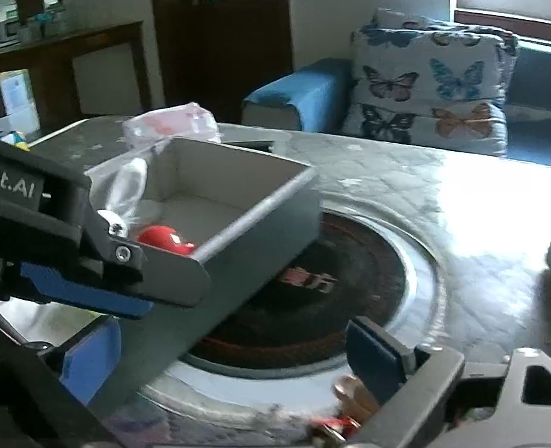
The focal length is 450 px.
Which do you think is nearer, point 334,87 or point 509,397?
point 509,397

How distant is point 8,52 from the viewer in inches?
79.72

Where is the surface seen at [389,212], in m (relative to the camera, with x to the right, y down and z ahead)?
(0.120, -0.011, 0.462)

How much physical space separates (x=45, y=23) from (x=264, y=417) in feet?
9.31

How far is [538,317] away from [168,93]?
250.3cm

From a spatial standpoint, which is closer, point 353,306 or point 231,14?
point 353,306

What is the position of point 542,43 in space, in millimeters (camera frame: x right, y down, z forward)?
(1185, -766, 1586)

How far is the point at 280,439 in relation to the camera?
9.37 inches

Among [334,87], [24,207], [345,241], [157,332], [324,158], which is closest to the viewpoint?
[24,207]

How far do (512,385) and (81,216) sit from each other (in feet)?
0.34

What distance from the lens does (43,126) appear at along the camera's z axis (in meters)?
2.95

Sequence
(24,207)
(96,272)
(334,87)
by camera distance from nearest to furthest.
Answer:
(24,207), (96,272), (334,87)

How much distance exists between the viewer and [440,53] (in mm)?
1488

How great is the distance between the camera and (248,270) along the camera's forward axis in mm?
336

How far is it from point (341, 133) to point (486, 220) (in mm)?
1236

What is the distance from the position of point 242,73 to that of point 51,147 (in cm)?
183.7

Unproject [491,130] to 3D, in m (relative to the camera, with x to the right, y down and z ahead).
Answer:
(0.757, -0.318, 1.411)

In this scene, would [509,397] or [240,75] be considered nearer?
[509,397]

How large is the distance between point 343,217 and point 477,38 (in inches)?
53.43

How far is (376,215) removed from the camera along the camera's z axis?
46.5 cm

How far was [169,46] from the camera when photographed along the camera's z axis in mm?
2413

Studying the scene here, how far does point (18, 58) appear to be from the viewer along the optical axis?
6.664 feet

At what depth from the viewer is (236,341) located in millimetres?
315
